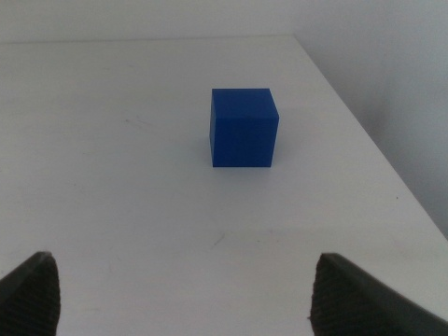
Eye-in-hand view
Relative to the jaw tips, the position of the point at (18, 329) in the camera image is lower.
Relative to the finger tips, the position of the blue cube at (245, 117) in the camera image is higher.
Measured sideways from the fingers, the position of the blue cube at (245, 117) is 5.6cm right.
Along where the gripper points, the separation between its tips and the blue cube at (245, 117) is 23.3cm.
